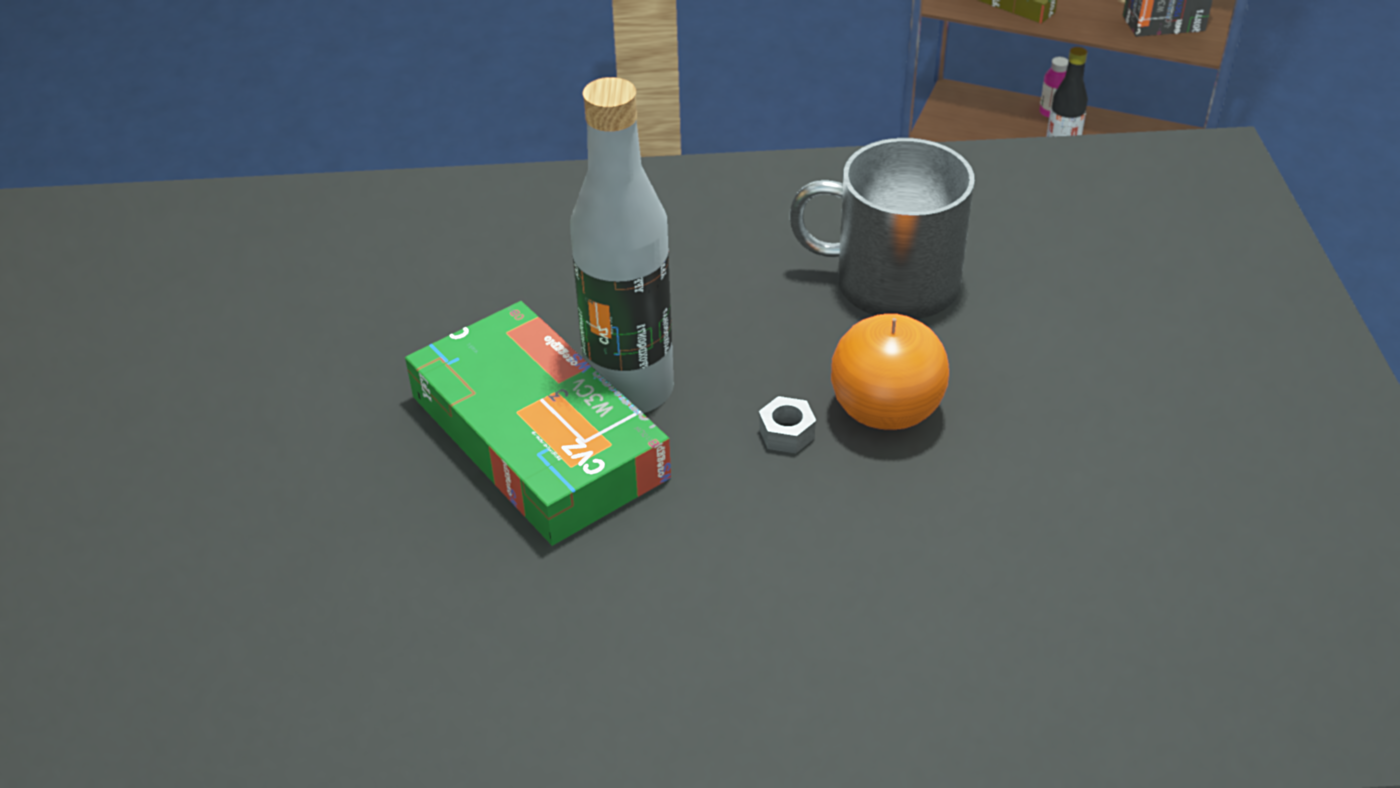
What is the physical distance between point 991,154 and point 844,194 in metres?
0.224

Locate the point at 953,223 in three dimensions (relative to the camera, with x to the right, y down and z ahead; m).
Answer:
(0.171, -0.115, 1.042)

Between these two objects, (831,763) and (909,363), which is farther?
(909,363)

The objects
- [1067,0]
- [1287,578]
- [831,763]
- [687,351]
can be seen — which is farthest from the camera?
[1067,0]

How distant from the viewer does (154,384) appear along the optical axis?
1055 millimetres

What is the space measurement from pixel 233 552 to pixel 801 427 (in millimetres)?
361

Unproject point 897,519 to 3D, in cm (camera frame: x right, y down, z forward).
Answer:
(12.2, 7.8, 95.4)

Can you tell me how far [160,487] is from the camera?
98.5 cm

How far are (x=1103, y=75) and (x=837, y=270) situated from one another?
2076 mm

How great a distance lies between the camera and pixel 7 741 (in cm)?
84.8

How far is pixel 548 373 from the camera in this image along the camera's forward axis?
1000 millimetres

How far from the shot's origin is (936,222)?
1032 mm

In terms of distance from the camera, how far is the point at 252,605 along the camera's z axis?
0.914m

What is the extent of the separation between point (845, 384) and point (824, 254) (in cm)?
16.2

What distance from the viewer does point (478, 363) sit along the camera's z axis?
100.8 cm

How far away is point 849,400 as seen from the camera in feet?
3.219

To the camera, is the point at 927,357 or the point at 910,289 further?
the point at 910,289
